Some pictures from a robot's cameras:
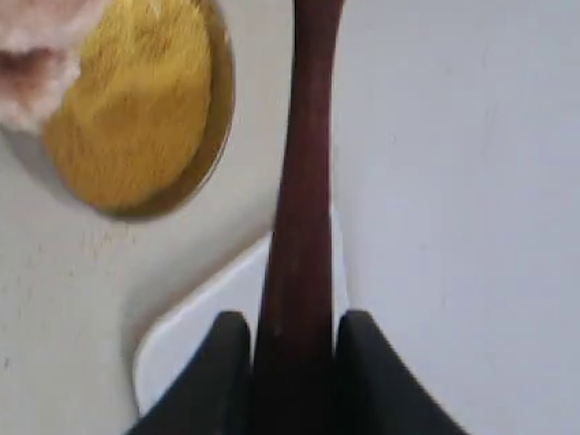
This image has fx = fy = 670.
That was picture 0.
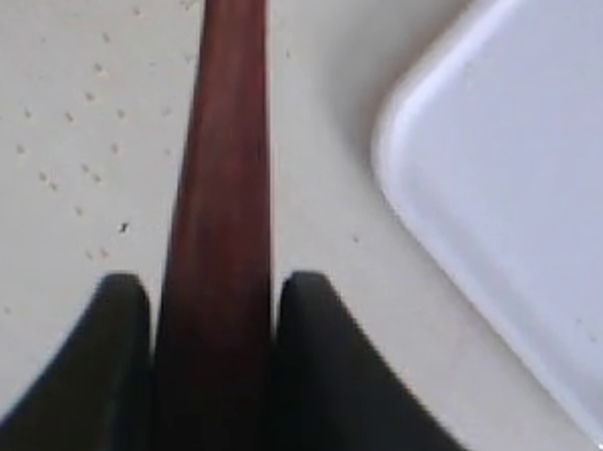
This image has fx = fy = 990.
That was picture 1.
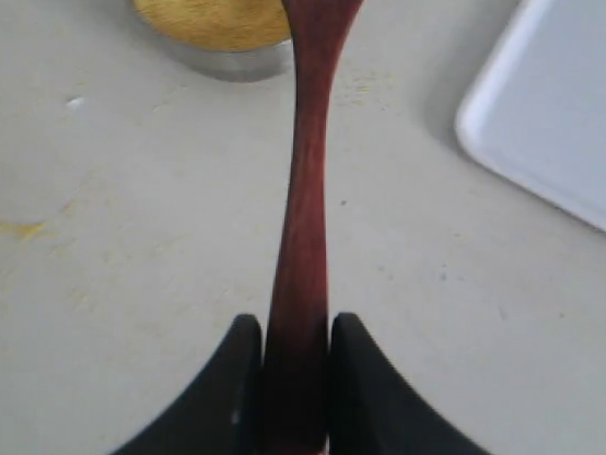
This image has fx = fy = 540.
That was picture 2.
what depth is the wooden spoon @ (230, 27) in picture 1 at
10.9 cm

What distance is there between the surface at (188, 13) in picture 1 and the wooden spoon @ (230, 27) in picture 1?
20.2 cm

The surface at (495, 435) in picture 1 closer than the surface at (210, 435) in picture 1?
nope

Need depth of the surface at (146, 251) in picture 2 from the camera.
33.9 cm

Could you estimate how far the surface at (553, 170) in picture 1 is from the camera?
38.6 cm

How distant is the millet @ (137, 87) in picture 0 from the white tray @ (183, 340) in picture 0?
20.2 cm

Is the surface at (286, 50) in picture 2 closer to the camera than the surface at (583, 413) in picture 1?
yep

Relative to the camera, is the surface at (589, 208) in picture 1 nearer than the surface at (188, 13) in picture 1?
nope

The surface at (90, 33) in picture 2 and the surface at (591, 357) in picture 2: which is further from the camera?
the surface at (90, 33) in picture 2

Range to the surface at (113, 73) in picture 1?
29.8 cm

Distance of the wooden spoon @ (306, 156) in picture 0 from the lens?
11.0 cm

